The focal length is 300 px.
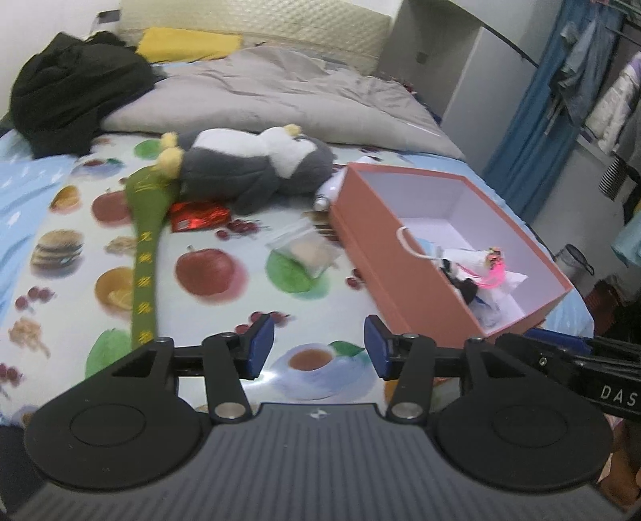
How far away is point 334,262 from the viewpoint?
1.541 ft

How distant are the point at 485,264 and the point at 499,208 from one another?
0.171 meters

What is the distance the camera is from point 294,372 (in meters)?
0.316

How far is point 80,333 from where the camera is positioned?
0.259 meters

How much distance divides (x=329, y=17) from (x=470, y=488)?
218.9 centimetres

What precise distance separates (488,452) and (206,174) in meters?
0.456

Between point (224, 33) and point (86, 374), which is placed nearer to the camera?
point (86, 374)

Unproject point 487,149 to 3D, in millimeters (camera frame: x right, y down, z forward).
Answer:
(1437, -878, 2182)

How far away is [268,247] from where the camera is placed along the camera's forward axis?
1.495ft

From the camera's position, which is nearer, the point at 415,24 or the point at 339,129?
the point at 339,129

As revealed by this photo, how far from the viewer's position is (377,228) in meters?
0.416

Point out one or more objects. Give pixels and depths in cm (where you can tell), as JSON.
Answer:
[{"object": "open salmon box", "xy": [421, 289], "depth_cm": 34.2}, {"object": "long green plush", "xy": [146, 249], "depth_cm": 34.5}, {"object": "black garment", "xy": [72, 100]}, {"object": "red wrapper", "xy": [198, 217], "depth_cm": 44.8}, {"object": "clear bag", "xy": [309, 249]}]

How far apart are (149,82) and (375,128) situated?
0.704 meters

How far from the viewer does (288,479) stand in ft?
0.133

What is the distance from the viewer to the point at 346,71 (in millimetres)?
1432

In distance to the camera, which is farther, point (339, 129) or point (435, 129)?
point (435, 129)

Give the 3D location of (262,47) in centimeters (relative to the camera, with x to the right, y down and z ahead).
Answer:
(-24.3, -86.9, 104.4)

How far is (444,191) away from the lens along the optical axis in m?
0.606
